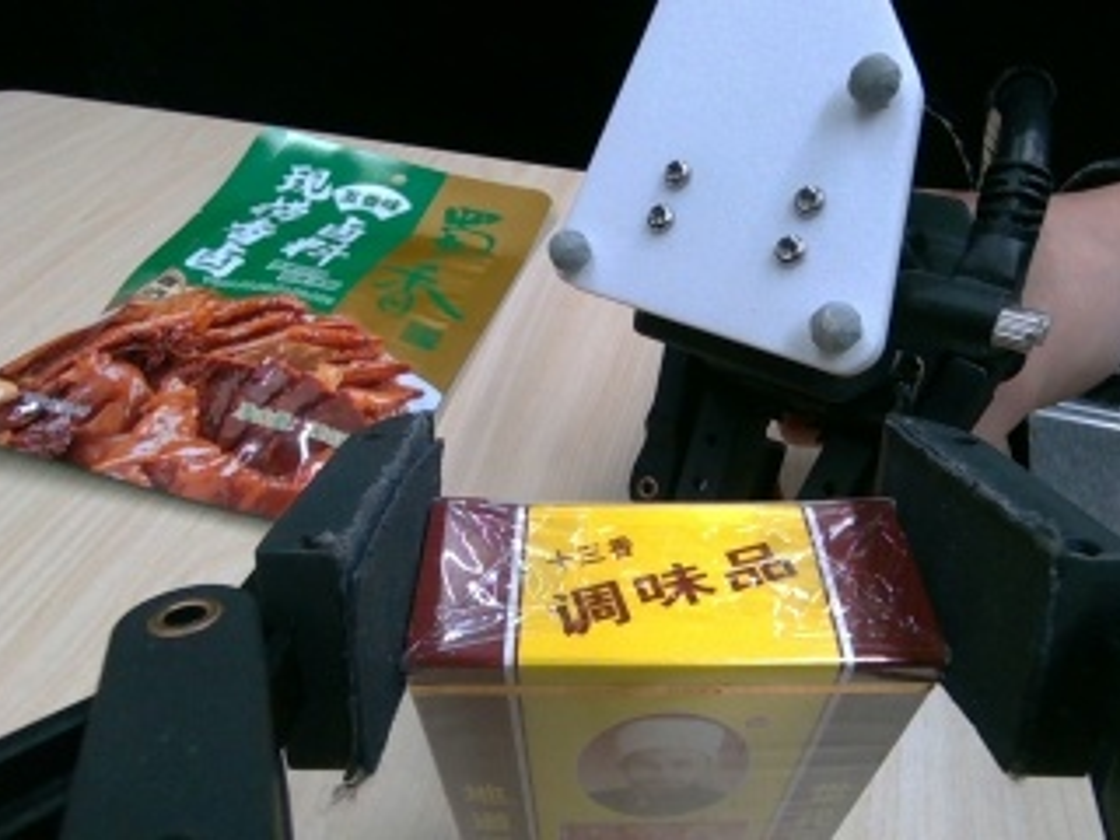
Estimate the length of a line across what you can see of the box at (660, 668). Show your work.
Actual size ~ 5.2 cm
Opposite edges: (407, 668), (943, 668)
Apparent size = 943 - 407 = 536 px
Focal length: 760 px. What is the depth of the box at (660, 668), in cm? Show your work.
Depth = focal length * actual size / apparent size = 760 * 5.2 / 536 = 7.4 cm
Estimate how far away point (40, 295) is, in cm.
32.4
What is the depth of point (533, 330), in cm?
32.1
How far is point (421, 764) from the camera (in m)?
0.189
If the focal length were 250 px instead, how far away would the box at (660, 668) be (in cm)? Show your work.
Depth = focal length * actual size / apparent size = 250 * 5.2 / 536 = 2.4 cm
